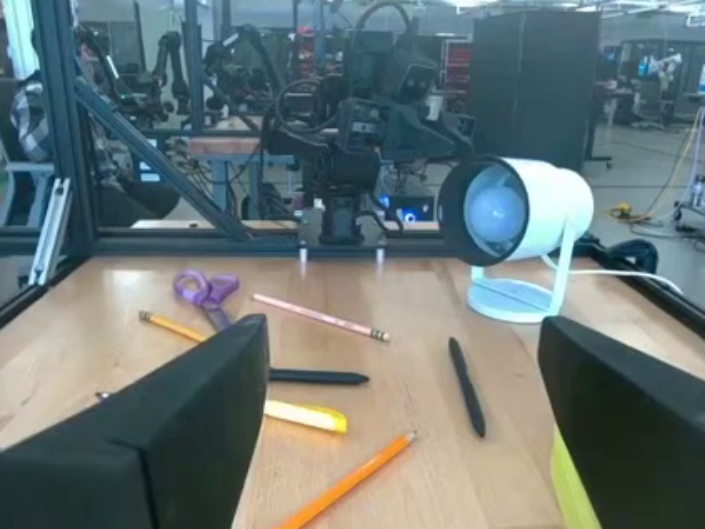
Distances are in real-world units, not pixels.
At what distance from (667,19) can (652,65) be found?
352 millimetres

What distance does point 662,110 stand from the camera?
4070mm

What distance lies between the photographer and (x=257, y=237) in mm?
763

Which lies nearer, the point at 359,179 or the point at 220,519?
the point at 220,519

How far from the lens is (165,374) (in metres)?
0.076

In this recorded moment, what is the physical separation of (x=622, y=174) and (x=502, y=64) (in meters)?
1.341

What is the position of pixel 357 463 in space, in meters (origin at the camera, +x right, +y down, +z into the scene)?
(0.003, 0.131, 0.360)

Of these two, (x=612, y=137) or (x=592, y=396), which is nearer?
(x=592, y=396)

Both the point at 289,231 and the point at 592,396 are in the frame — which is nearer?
the point at 592,396

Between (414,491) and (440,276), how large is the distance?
38.4 centimetres

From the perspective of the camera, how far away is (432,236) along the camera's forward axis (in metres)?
0.795

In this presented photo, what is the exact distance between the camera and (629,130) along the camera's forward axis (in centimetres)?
429.3

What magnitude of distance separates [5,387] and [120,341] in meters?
0.101

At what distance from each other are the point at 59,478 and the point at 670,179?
434.4 centimetres

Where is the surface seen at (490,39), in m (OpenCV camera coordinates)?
(1.154, -1.875, 4.428)

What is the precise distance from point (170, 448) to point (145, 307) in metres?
0.565

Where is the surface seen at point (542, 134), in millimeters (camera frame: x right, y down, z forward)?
(1612, -1103, 4523)

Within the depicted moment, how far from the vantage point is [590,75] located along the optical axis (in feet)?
14.256

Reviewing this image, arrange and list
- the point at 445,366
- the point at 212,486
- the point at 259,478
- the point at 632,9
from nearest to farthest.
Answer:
the point at 212,486 → the point at 259,478 → the point at 445,366 → the point at 632,9

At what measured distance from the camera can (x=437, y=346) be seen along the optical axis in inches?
20.29

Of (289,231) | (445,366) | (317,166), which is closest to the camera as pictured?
(445,366)

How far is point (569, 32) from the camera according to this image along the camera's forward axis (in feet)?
14.130

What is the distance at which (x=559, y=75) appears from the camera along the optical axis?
14.408ft
